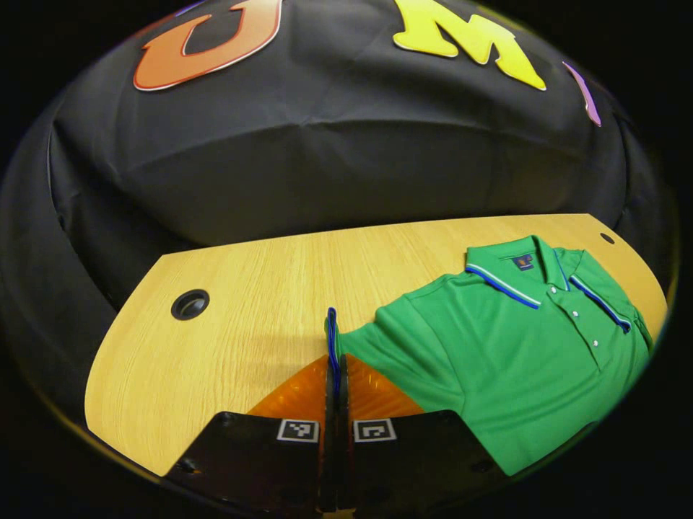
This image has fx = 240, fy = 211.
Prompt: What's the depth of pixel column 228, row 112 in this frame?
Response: Depth: 21.7 cm.

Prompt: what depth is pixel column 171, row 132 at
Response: Depth: 20.6 cm.

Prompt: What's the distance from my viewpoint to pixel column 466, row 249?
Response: That's 27.5 cm.

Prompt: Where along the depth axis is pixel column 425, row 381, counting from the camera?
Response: Roughly 13.7 cm from the viewpoint.

